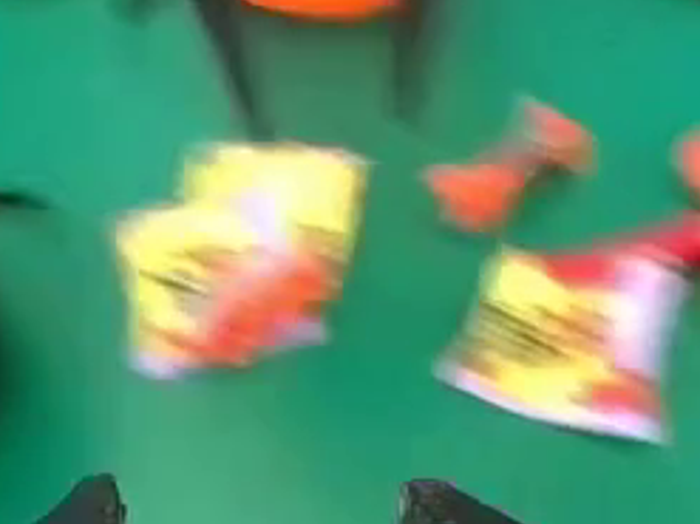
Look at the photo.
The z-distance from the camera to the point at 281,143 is 48.3 centimetres.
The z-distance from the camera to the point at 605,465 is 38.2 centimetres.
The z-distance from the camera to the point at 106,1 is 55.4 centimetres.
